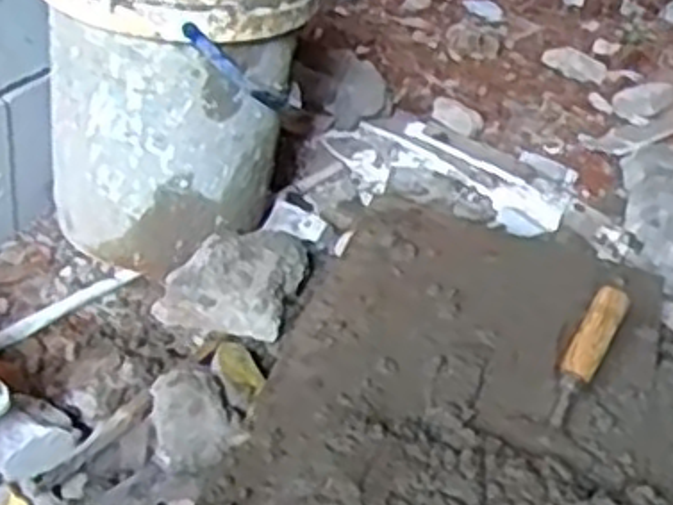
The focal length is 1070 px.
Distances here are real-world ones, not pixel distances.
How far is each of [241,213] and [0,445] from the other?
1.311 ft

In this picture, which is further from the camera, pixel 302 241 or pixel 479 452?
pixel 302 241

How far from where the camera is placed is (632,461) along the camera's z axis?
1032 millimetres

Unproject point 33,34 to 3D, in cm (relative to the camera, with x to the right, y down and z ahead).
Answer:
(-35.1, -25.2, 122.4)

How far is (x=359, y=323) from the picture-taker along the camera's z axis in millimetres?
1139

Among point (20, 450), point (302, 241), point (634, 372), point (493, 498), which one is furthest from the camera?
point (302, 241)

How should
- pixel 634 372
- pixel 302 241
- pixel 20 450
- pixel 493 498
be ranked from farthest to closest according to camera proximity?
pixel 302 241 → pixel 634 372 → pixel 20 450 → pixel 493 498

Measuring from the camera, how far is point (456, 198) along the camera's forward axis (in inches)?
58.81

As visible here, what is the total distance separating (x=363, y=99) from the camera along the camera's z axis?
166.2cm

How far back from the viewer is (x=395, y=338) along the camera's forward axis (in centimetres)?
112.7

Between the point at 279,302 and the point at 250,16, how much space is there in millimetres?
318

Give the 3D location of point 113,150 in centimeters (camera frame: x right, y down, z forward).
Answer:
(-24.4, -11.2, 116.7)

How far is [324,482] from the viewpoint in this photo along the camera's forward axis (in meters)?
0.933

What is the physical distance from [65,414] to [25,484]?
0.324ft

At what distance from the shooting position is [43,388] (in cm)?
111.8

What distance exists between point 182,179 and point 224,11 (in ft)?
0.686

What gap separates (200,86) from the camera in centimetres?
111.7

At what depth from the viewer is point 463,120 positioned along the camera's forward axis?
166.8 cm

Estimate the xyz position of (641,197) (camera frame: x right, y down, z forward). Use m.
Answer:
(0.429, -0.078, 1.494)

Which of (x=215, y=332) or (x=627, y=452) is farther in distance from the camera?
(x=215, y=332)

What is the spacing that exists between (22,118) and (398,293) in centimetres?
48.7

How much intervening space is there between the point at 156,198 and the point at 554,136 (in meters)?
0.729
